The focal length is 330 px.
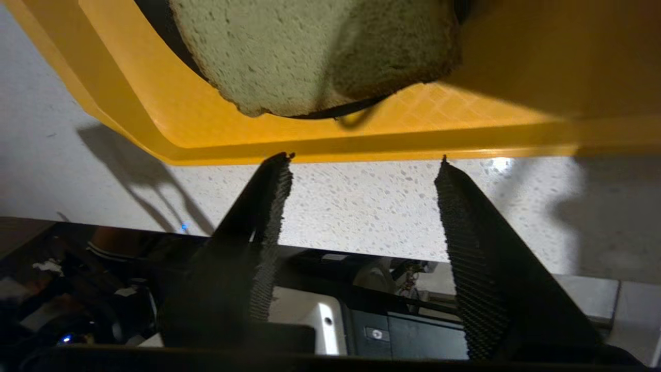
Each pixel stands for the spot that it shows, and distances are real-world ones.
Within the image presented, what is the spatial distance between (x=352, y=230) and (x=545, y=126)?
15.8cm

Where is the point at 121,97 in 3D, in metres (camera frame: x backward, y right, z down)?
(-0.276, -0.176, -0.074)

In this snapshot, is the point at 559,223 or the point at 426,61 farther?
the point at 559,223

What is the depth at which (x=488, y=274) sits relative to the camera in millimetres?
86

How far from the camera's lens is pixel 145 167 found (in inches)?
13.96

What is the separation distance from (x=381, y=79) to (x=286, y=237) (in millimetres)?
214

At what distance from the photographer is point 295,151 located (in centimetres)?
23.1

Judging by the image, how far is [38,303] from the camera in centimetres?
117.7

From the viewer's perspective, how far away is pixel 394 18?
12.8 centimetres

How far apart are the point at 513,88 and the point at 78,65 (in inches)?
11.85

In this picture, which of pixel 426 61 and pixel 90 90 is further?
pixel 90 90

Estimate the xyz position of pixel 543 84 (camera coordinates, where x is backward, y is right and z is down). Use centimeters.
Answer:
(-15.2, 9.9, -4.8)

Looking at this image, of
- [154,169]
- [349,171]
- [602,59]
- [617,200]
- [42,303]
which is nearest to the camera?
[602,59]

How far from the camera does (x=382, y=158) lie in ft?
0.652

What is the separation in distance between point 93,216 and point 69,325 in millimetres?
194

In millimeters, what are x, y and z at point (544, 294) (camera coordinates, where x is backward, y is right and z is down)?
(-79, 51, 26)

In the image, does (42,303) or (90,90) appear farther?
(42,303)

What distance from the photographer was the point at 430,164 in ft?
0.677

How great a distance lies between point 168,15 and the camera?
0.622 ft

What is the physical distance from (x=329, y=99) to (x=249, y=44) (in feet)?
0.165

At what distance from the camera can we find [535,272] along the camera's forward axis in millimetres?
85

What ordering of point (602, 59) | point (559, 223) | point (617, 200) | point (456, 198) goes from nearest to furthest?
point (456, 198) < point (602, 59) < point (617, 200) < point (559, 223)
